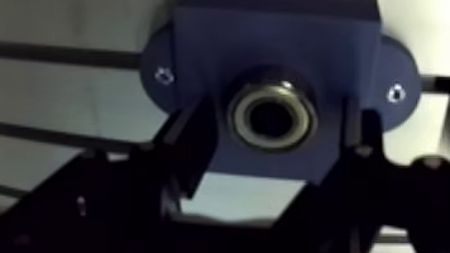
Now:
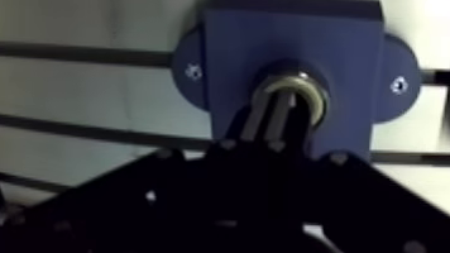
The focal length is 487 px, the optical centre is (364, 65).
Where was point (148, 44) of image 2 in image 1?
[115, 44]
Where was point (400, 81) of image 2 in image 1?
[396, 89]
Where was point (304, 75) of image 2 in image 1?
[287, 85]
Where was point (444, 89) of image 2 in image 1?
[446, 97]
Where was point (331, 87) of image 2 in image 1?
[319, 97]
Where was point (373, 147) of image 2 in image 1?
hidden
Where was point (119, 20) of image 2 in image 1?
[83, 17]
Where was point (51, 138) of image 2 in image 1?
[16, 143]
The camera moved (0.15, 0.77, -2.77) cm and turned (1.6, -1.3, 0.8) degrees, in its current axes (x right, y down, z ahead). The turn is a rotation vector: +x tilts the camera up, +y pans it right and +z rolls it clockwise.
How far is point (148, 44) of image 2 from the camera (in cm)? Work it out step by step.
In image 1: (115, 44)
Lens distortion: too large to triangulate
Depth by eye ≈ 22.1 cm
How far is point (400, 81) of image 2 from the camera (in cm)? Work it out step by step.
In image 1: (396, 89)
Lens distortion: small
Corrected for the turn = (396, 89) rotated by (-1.6, 1.3, -0.8) degrees = (408, 102)
Parallax in y = 102 - 81 = 21 px
Pixels from centre = 102 - 65 = 37 px
Depth = (focal length · move down - pixels from centre · move ahead) / parallax = (487 · 0.77 - 37 · (-2.77)) / 21 = (374.99 - (-102.49)) / 21 = 477.48 / 21 = 22.7 cm
